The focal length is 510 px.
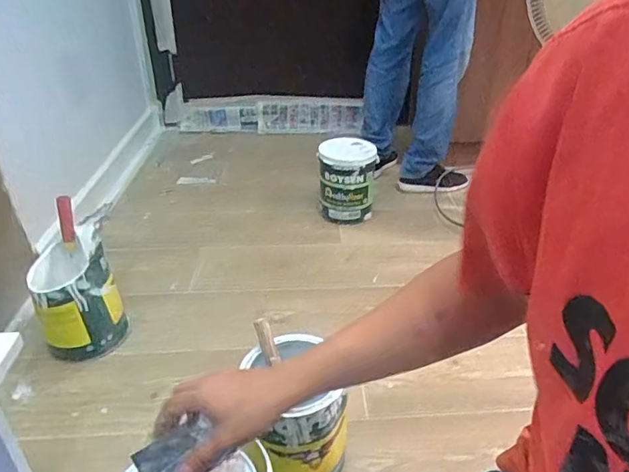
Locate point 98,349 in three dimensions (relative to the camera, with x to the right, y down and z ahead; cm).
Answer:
(-43.8, 23.2, 106.7)

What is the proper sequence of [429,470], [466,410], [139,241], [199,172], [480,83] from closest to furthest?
1. [429,470]
2. [466,410]
3. [139,241]
4. [480,83]
5. [199,172]

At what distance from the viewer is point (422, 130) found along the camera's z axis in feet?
5.193

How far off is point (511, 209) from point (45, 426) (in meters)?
0.948

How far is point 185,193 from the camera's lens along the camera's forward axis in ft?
5.521

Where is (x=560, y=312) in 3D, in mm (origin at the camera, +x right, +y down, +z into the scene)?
(126, 39, 251)

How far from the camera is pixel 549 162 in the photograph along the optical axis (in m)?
0.247

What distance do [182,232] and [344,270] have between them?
490 mm

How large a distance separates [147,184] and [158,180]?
0.055 m

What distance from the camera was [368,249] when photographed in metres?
1.414

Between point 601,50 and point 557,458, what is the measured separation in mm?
222

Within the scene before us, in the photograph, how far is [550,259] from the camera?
10.00 inches

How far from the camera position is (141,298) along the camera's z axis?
1.227m

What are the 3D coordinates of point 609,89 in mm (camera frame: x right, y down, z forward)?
(134, -66, 219)

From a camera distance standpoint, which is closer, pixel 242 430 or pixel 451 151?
pixel 242 430

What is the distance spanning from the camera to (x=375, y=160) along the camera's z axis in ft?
4.820

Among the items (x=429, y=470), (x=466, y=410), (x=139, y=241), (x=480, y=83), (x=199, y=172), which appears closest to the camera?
(x=429, y=470)

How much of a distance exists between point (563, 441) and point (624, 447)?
4.7cm

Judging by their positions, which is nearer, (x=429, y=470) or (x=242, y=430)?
(x=242, y=430)

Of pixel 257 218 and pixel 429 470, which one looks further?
pixel 257 218

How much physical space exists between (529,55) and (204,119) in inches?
51.70

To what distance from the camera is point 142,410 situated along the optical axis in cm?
96.6

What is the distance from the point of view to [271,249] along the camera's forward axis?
4.644ft
